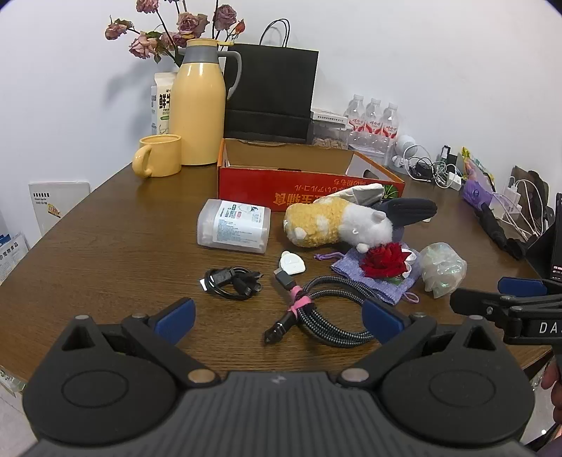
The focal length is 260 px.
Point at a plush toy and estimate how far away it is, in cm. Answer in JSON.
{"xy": [334, 223], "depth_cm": 31.4}
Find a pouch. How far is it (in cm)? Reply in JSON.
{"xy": [378, 278], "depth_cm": 28.4}
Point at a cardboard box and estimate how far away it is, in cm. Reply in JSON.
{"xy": [299, 179], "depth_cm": 39.2}
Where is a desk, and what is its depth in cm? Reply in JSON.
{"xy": [105, 246], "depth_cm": 28.5}
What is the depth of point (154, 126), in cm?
61.1
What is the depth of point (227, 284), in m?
0.260
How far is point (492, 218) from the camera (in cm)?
48.1
